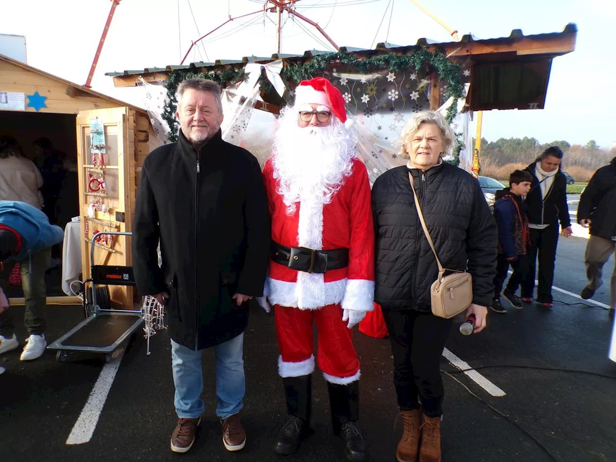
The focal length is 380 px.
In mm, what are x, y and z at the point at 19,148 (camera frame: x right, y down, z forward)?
(-4340, -1242, 5781)

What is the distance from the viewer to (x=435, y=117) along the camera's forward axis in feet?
7.30

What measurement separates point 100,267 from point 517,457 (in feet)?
12.8

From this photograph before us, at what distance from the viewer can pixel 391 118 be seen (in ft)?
16.1

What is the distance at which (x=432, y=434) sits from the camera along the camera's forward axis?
2357 millimetres

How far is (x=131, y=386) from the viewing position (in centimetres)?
319

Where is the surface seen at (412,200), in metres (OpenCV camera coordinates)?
(0.60, -0.18, 2.21)

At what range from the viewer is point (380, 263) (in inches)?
90.4

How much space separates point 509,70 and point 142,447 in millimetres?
5223

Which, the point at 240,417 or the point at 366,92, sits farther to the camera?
the point at 366,92

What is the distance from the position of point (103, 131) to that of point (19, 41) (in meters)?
3.15

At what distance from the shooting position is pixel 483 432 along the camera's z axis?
8.95 feet

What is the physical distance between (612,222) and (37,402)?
20.9 ft

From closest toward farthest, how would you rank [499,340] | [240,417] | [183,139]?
[183,139]
[240,417]
[499,340]

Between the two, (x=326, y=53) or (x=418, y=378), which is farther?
(x=326, y=53)

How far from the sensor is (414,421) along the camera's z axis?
7.91 ft

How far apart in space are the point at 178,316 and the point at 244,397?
3.92 feet

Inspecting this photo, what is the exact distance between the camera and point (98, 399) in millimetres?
2996

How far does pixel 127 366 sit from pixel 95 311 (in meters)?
0.93

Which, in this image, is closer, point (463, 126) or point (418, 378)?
point (418, 378)

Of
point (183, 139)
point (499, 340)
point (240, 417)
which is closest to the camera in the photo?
point (183, 139)

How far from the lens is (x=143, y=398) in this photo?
304 cm

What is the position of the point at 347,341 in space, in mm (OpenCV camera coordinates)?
(244, 690, 2391)
